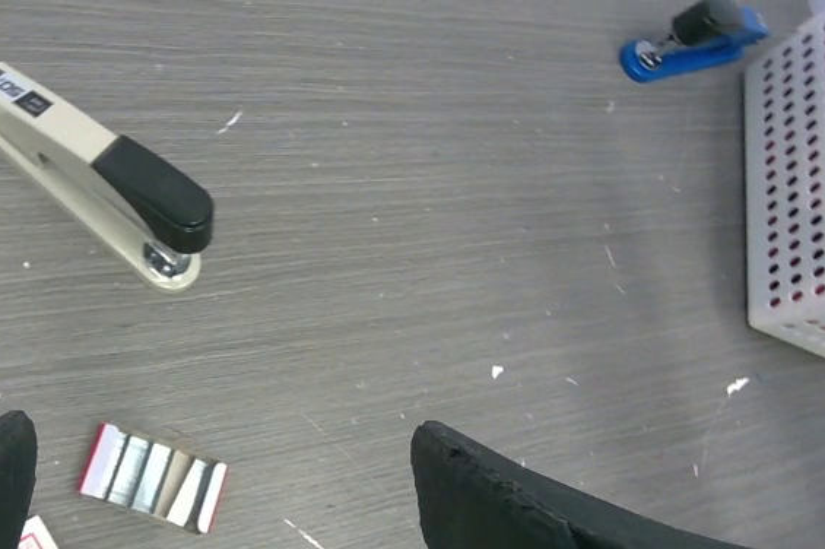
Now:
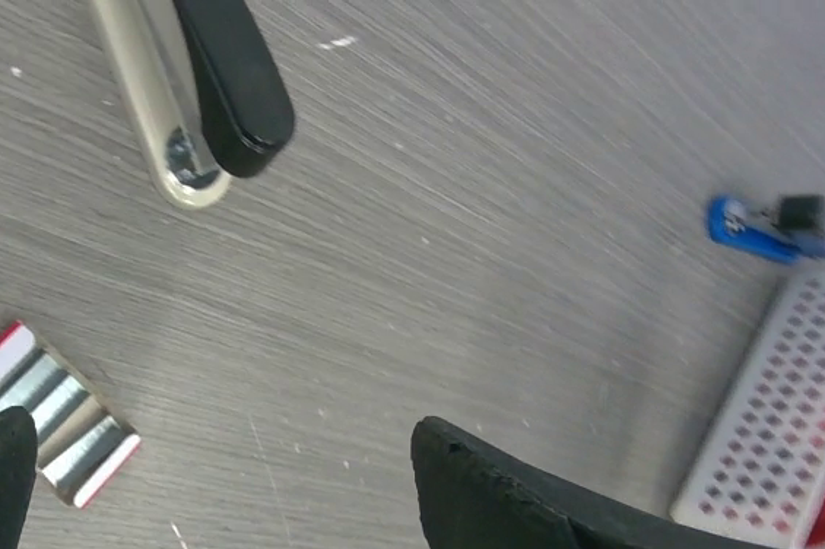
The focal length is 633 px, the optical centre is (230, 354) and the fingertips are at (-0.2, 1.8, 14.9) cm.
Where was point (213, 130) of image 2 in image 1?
[161, 233]
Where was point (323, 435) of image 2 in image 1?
[370, 402]
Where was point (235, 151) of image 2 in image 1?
[182, 238]
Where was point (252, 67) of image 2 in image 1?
[164, 180]
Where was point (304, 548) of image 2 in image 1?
[402, 495]
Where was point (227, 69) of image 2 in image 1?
[147, 190]
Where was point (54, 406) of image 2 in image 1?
[156, 471]
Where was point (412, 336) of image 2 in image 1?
[404, 294]
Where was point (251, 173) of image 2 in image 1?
[206, 245]
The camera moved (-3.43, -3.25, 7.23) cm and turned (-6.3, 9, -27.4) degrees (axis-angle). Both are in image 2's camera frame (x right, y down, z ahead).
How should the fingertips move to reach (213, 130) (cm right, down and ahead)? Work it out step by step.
Same point in image 1: (161, 233)
Lens distortion: small
Without the rotation = (161, 233) rotated by (6.3, -9, 27.4) degrees = (143, 114)
Disparity in x = 143 - 213 = -70 px
Pixels from centre = 143 - 230 = -87 px
Depth = (focal length * move right - pixels from centre * move ahead) / disparity = (633 * (-3.43) - (-87) * 7.23) / (-70) = (-2171.19 - (-629.01)) / (-70) = -1542.18 / (-70) = 22.0 cm
Right of the camera = (x - centre x) * depth / focal length = (213 - 230) * 22.0 / 633 = -0.6 cm
Down from the camera = (y - centre y) * depth / focal length = (130 - 354) * 22.0 / 633 = -7.8 cm
Offset = (right, down, depth) - fingertips = (-0.6, -7.8, 22.0) - (-0.2, 1.8, 14.9) = (-0.4, -9.6, 7.1) cm
Between the fingers? no
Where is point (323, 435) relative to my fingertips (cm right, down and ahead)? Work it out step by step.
Same point in image 1: (370, 402)
Lens distortion: small
Without the rotation = (370, 402) rotated by (6.3, -9, 27.4) degrees = (251, 369)
Disparity in x = 251 - 323 = -72 px
Pixels from centre = 251 - 230 = 21 px
Depth = (focal length * move right - pixels from centre * move ahead) / disparity = (633 * (-3.43) - 21 * 7.23) / (-72) = (-2171.19 - 151.83) / (-72) = -2323.02 / (-72) = 32.3 cm
Right of the camera = (x - centre x) * depth / focal length = (323 - 230) * 32.3 / 633 = 4.7 cm
Down from the camera = (y - centre y) * depth / focal length = (435 - 354) * 32.3 / 633 = 4.1 cm
Offset = (right, down, depth) - fingertips = (4.7, 4.1, 32.3) - (-0.2, 1.8, 14.9) = (4.9, 2.3, 17.4) cm
Between the fingers? no
